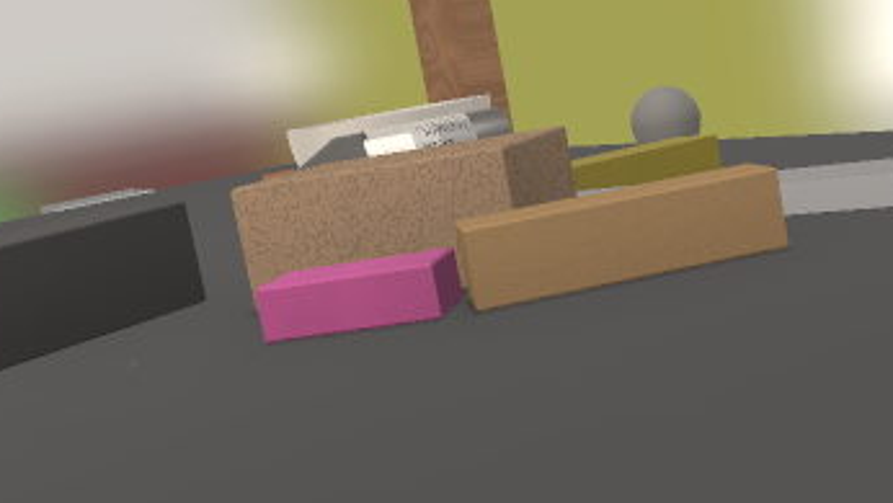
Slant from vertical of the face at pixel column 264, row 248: 0°
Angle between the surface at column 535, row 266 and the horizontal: 90°
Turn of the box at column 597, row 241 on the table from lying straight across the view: 5°
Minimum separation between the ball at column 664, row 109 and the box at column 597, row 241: 29.2 cm
